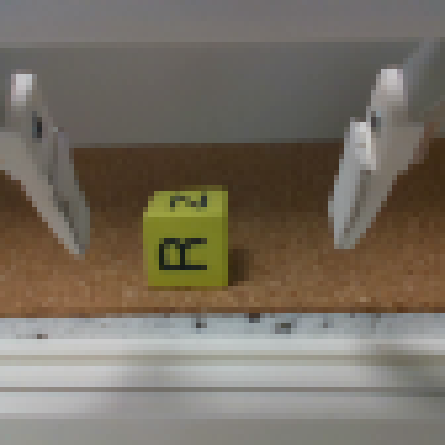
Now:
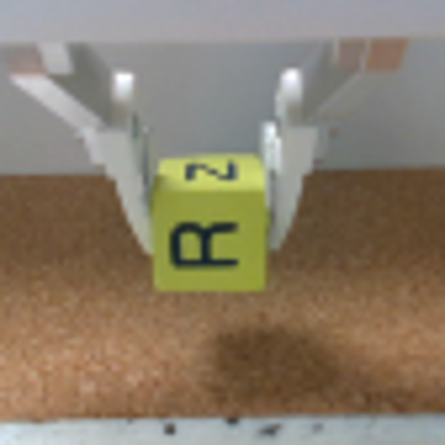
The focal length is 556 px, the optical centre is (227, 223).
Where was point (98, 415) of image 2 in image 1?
[137, 311]
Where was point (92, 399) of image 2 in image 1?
[133, 300]
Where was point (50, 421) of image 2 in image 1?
[98, 314]
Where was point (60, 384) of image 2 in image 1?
[106, 290]
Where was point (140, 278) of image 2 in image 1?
hidden
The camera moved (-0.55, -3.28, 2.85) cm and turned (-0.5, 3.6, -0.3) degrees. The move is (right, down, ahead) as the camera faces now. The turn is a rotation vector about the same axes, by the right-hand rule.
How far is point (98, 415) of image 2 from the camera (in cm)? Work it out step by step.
Match in image 1: (137, 311)
Lens distortion: small
With the camera's turn undone = (137, 311) rotated by (0.5, -3.6, 0.3) degrees = (100, 307)
Shift in y = 307 - 415 = -108 px
Pixels from centre = 307 - 223 = 84 px
Depth = (focal length · move down - pixels from centre · move ahead) / shift = (556 · (-3.28) - 84 · 2.85) / (-108) = (-1823.68 - 239.4) / (-108) = -2063.08 / (-108) = 19.1 cm
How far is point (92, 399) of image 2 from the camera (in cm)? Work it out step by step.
Match in image 1: (133, 300)
Lens distortion: small
With the camera's turn undone = (133, 300) rotated by (0.5, -3.6, 0.3) degrees = (96, 295)
Shift in y = 295 - 399 = -104 px
Pixels from centre = 295 - 223 = 72 px
Depth = (focal length · move down - pixels from centre · move ahead) / shift = (556 · (-3.28) - 72 · 2.85) / (-104) = (-1823.68 - 205.2) / (-104) = -2028.88 / (-104) = 19.5 cm
